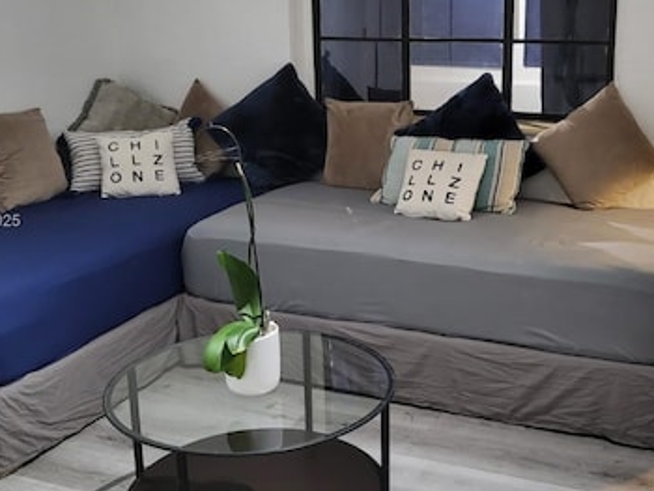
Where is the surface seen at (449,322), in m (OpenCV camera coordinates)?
(0.42, 0.26, 3.13)

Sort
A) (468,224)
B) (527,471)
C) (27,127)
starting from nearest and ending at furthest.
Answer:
(527,471)
(468,224)
(27,127)

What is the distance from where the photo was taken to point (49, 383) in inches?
118

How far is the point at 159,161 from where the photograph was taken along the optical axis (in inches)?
162

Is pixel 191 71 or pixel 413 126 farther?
pixel 191 71

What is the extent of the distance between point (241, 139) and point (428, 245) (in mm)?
1346

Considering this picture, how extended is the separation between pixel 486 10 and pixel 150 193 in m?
1.71

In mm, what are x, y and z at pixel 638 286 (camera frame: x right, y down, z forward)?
(970, 128, 2809)

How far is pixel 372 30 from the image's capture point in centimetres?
434

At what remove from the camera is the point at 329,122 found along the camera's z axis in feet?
13.5

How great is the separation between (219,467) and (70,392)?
0.75 metres

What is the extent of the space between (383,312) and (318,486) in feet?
2.80

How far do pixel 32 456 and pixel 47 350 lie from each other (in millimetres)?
336

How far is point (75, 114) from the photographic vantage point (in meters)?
4.50

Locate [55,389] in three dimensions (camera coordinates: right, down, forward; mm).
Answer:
(-872, 462, 3017)

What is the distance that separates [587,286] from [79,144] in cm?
241

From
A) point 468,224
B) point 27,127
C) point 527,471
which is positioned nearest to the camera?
point 527,471

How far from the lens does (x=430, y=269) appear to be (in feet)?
10.2

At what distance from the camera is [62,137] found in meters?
4.32

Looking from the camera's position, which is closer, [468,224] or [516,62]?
[468,224]

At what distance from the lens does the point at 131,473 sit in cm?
290

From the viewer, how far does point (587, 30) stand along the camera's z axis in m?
3.92

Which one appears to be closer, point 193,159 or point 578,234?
point 578,234
